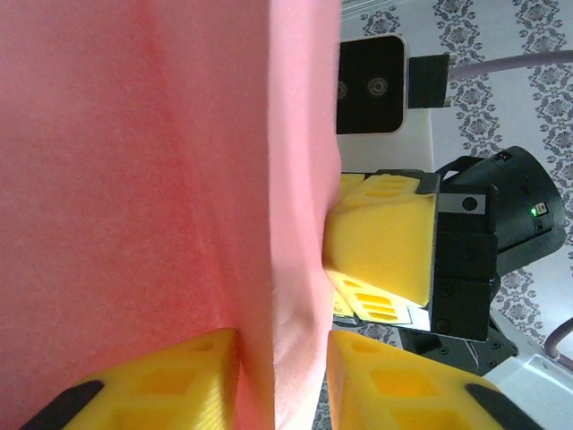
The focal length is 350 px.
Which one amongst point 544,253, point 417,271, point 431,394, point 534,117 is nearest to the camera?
point 431,394

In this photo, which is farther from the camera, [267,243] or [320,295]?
[320,295]

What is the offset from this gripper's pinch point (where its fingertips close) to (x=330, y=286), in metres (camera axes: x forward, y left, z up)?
(0.018, -0.015, 0.013)

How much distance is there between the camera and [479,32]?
653 mm

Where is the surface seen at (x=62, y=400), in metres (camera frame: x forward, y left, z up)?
(0.058, 0.036, -0.030)

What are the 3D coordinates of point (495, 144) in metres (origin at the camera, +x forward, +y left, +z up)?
(0.649, -0.400, 0.136)

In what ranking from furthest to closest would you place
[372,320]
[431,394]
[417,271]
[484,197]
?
[484,197] > [372,320] > [417,271] > [431,394]

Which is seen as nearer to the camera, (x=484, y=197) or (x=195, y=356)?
(x=195, y=356)

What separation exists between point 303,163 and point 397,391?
5.4 centimetres

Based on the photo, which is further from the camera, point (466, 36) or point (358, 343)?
point (466, 36)

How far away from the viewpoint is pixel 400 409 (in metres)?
0.057

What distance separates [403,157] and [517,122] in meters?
0.617

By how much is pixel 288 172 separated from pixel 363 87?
10.3 centimetres

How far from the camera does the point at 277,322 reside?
8.7 centimetres

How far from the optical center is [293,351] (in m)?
0.093

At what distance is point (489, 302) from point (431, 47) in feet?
2.217

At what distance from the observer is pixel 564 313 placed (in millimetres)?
600

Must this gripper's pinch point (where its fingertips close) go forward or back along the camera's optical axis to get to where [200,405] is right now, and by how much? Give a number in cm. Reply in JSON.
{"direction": "back", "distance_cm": 3.7}

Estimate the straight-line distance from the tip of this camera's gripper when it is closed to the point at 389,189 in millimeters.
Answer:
61

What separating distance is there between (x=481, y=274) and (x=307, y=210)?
0.102 m

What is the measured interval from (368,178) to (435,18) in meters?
0.699

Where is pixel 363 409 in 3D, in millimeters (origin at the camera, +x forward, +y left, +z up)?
(57, -14, -31)

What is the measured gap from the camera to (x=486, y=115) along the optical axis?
0.650 m

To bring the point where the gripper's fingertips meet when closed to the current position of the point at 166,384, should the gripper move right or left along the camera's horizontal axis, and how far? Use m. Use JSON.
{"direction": "left", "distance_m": 0.024}

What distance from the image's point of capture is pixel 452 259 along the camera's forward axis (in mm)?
153

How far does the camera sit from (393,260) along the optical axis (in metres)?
0.098

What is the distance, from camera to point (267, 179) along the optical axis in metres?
0.078
